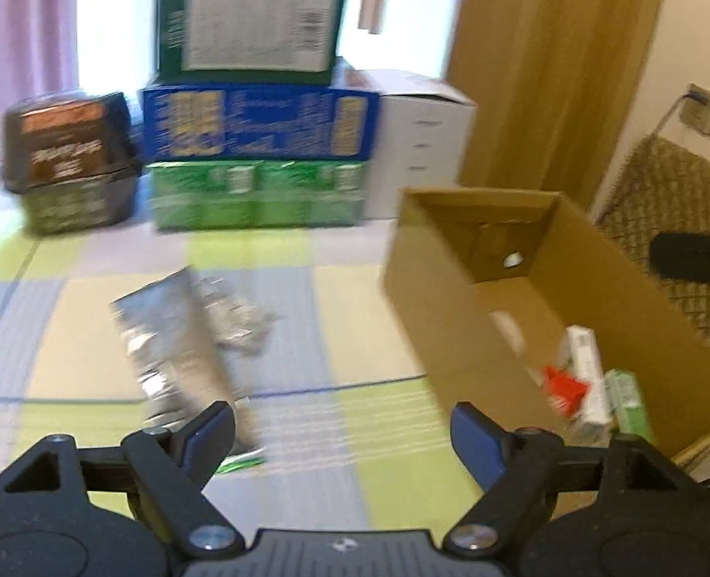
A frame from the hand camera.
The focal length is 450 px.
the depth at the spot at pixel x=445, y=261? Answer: 358 millimetres
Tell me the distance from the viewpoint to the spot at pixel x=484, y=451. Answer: 109 millimetres
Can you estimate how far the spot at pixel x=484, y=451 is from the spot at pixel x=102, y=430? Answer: 333 millimetres
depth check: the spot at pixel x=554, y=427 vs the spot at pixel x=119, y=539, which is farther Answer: The spot at pixel x=554, y=427
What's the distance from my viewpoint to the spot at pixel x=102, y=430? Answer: 320 millimetres
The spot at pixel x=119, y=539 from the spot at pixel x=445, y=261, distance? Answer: 330 millimetres
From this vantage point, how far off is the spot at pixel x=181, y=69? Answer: 415 millimetres
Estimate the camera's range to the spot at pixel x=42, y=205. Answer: 452 millimetres
